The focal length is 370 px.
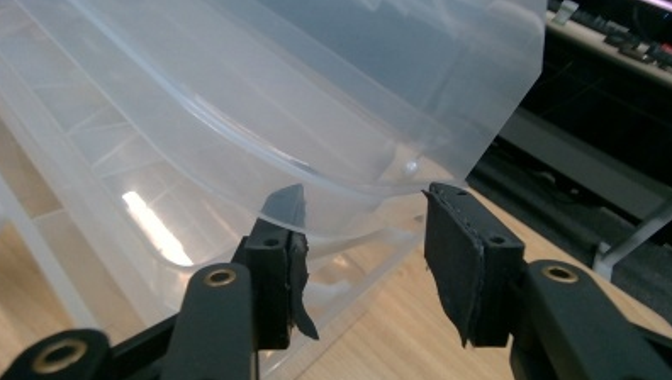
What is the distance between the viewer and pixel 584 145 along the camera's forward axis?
141.8 cm

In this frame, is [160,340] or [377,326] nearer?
[160,340]

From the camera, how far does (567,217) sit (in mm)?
1704

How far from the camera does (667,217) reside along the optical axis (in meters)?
1.289

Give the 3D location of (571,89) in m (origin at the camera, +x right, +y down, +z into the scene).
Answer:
(1.003, -0.432, 1.564)

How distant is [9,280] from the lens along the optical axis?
0.212 metres

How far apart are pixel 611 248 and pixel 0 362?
1.796 m

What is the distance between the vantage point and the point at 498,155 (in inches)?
77.27

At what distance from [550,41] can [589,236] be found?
44.12 inches

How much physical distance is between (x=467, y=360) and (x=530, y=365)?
0.222 m

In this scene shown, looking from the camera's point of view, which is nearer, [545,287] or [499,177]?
[545,287]

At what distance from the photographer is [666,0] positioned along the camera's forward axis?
3.690ft

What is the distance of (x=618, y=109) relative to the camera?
59.96 inches

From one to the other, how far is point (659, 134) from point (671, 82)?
2.914 feet

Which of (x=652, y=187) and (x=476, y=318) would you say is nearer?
(x=476, y=318)

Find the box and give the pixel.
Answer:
(233,85)

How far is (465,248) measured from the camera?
0.253 ft

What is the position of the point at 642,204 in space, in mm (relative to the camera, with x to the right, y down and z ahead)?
(1124, 53, 1347)
